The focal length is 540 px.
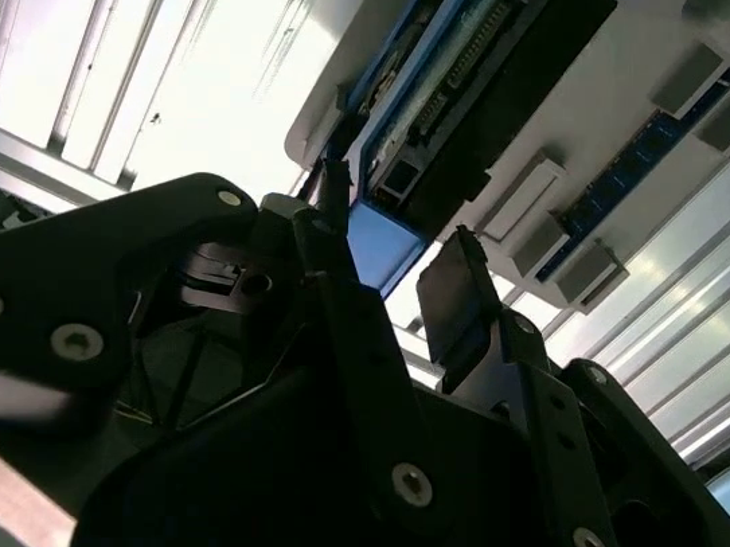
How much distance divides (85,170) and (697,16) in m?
0.291

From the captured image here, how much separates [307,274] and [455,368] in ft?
0.152

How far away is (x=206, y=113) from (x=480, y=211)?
0.523 ft

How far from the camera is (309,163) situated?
0.281 m

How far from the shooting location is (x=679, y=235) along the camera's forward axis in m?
0.325

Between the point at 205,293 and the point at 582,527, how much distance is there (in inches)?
2.92

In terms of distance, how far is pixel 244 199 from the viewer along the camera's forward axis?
107mm

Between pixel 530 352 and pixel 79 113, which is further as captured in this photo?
pixel 79 113

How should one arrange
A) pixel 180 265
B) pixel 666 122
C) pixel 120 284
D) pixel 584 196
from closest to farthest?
pixel 120 284
pixel 180 265
pixel 666 122
pixel 584 196

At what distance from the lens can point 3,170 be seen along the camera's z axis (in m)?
0.289

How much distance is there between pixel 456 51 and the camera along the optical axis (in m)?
0.124

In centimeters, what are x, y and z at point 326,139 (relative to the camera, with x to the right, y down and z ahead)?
(-1.9, -6.5, 25.7)

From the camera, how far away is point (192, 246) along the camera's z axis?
0.094m

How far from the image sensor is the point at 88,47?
0.851 feet

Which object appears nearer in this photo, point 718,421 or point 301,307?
point 301,307

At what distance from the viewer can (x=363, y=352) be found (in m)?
0.080

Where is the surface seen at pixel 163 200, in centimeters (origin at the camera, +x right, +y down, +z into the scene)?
(-3.6, -1.3, 9.4)

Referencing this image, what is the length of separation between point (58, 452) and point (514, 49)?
11.4cm

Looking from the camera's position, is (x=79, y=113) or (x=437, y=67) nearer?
(x=437, y=67)

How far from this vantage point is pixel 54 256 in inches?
2.84

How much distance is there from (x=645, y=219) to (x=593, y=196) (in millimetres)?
46

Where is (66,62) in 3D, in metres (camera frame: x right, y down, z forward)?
(-0.152, -0.107, 0.262)

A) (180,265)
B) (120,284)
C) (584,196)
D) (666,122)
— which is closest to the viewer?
(120,284)
